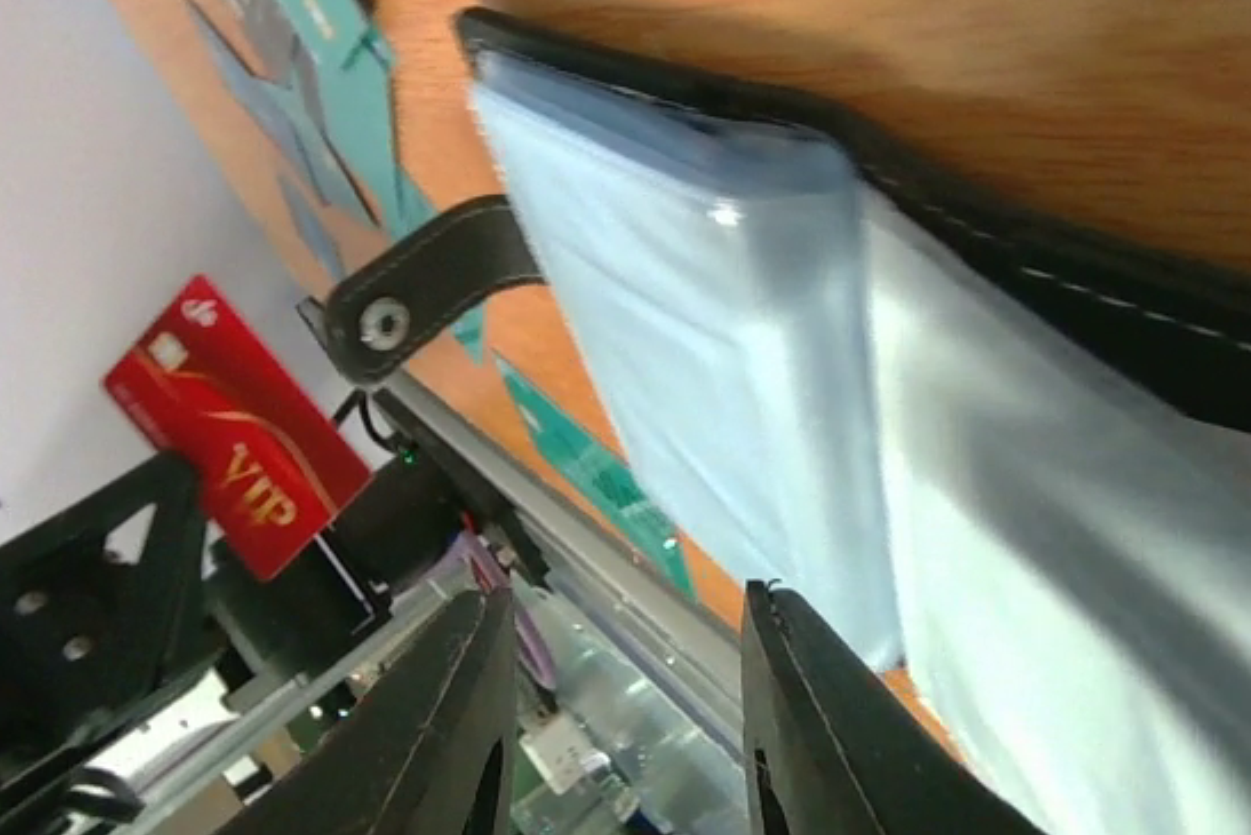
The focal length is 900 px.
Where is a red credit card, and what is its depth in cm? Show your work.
Pixel: (200, 385)
Edge pixels: (148, 329), (319, 530)
Size in the image = sqrt((319 - 148)**2 + (530 - 329)**2) = 264 px
Actual size ~ 8.5 cm
Distance from the camera = focal length * actual size / size in the image = 900 * 8.5 / 264 = 29.0 cm
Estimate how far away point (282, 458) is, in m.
0.277
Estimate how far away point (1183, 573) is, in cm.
6.4
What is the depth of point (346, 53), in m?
0.201
